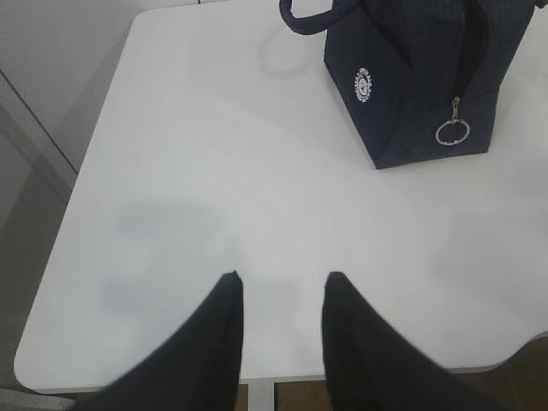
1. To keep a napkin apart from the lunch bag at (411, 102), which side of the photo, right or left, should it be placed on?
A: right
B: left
B
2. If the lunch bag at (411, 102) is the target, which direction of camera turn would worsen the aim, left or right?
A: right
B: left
B
